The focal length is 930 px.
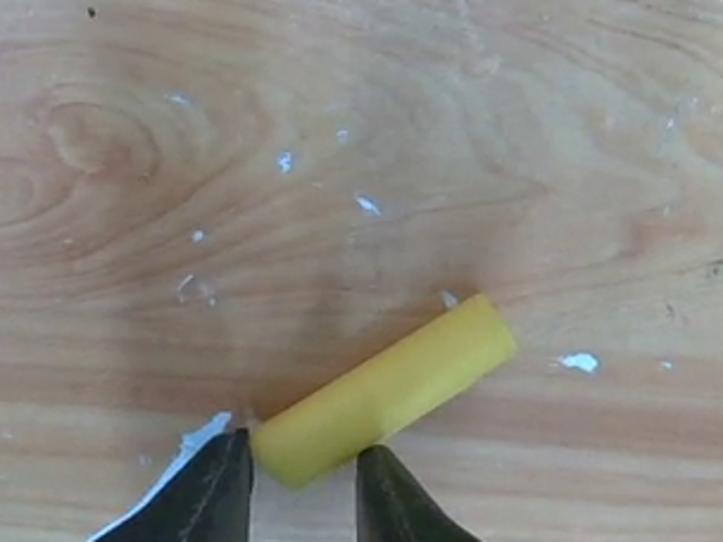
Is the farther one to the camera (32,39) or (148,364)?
(148,364)

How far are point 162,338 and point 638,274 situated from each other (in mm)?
75

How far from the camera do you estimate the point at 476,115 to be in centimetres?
13.4

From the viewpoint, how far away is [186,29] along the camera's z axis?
4.75 inches

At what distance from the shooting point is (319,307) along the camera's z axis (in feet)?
0.461

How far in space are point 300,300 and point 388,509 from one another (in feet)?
0.134

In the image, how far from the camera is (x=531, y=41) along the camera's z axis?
131 mm

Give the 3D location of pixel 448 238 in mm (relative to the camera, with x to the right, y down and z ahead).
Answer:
(13, -5, 141)

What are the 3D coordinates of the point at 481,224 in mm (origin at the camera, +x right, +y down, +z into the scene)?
(18, -7, 141)

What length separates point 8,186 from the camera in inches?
4.85

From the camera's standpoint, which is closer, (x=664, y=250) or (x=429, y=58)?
(x=429, y=58)

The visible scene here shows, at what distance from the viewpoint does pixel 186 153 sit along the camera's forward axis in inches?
5.00

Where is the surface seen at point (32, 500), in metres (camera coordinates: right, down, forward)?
(-0.053, 0.037, 0.144)

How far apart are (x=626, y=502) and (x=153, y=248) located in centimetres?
9.8

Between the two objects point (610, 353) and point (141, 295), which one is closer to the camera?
point (141, 295)

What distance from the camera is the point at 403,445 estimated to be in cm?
15.4

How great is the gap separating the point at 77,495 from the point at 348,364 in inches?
1.91

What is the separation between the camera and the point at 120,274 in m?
0.132

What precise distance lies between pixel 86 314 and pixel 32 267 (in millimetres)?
10

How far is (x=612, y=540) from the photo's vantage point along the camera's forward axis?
0.173 meters
